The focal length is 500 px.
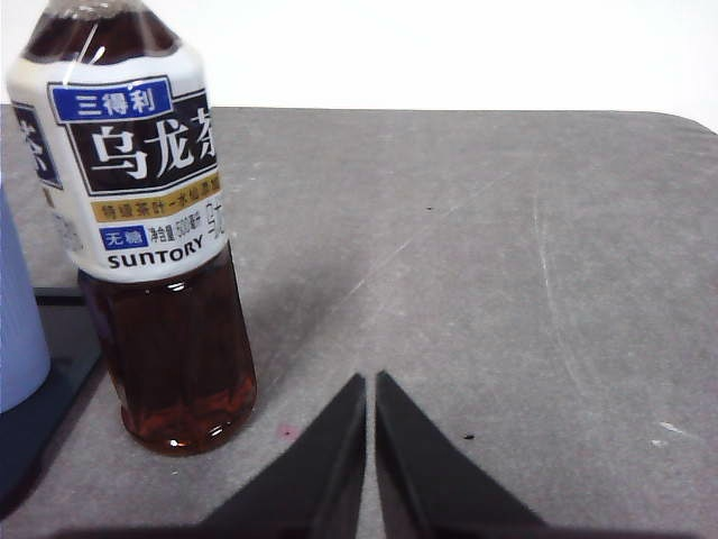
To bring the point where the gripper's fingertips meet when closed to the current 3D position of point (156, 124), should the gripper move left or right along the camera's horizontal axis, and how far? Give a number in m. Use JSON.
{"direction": "left", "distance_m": 0.068}

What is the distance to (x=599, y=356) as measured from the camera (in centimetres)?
29.9

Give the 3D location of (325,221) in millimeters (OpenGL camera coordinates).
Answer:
(-36, 39, -428)

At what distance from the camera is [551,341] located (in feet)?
1.012

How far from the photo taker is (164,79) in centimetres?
16.1

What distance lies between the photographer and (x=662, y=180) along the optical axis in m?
0.508

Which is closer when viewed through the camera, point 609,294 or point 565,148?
point 609,294

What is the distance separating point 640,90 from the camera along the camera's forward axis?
0.664m

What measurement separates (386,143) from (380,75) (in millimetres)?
128

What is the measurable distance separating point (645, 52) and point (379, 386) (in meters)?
0.694

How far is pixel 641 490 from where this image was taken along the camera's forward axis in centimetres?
22.8

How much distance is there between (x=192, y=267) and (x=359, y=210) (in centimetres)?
26.4

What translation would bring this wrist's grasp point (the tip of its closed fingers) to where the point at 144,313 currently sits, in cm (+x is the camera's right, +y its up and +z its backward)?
(-8.5, 1.2, -6.8)

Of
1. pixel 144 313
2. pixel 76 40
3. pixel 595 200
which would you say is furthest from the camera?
pixel 595 200

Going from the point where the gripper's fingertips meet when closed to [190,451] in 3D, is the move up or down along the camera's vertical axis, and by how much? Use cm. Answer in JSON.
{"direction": "down", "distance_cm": 5.6}

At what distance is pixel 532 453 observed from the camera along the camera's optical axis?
9.58 inches

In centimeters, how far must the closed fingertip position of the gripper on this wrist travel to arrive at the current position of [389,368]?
16.7

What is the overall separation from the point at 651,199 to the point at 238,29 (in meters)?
0.507

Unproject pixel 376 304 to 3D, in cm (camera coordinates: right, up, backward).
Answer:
(0.6, -2.5, -33.5)

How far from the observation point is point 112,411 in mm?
258

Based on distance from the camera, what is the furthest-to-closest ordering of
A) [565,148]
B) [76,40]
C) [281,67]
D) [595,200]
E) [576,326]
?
[281,67] → [565,148] → [595,200] → [576,326] → [76,40]

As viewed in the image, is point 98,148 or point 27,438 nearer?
point 98,148

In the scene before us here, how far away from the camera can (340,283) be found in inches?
13.98

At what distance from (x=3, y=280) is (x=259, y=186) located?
27.5cm

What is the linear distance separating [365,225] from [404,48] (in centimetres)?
32.7

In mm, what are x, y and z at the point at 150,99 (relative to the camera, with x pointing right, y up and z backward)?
(-68, 53, -158)

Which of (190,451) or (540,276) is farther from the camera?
(540,276)
